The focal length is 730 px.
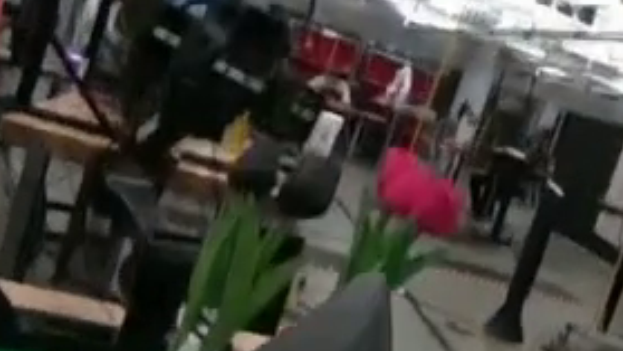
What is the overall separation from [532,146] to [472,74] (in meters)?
0.752

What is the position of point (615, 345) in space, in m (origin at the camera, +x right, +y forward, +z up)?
(1.914, 4.314, -1.072)

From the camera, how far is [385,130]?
5.772 metres

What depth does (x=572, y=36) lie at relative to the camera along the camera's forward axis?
556.2 cm

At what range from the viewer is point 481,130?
224.86 inches

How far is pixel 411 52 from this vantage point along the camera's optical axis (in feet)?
18.948

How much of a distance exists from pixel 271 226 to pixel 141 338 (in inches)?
16.24

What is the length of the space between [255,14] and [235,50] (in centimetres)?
5.2

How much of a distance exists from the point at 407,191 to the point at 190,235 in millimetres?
341

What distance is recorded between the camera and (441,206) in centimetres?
57.4

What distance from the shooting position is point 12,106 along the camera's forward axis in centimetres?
237.5

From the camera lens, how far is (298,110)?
723 mm

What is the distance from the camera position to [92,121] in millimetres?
2450

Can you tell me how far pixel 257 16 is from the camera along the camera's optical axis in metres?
0.762

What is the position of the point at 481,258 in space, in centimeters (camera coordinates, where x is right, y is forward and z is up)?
(138.0, 572.9, -66.8)

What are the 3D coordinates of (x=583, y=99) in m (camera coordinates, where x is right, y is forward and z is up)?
(2.191, 5.587, 0.614)

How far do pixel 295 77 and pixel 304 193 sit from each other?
244mm
